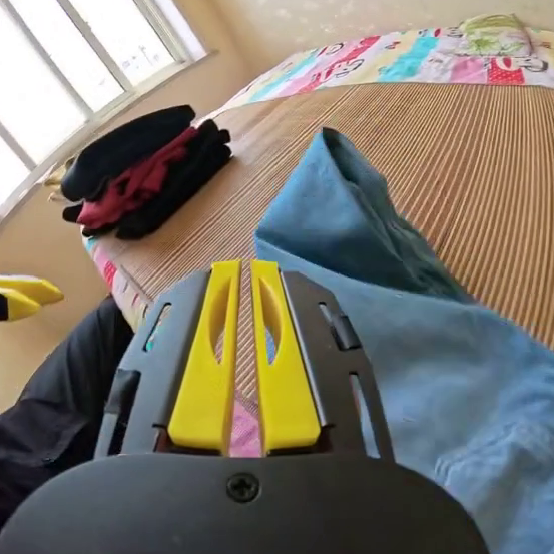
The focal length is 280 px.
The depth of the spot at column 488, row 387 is 19.7cm.
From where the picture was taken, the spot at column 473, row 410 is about 19.2cm away.
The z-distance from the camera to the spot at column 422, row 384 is 22.4cm.
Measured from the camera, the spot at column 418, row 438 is 19.8cm away.
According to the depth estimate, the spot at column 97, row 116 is 146.3cm from the camera.
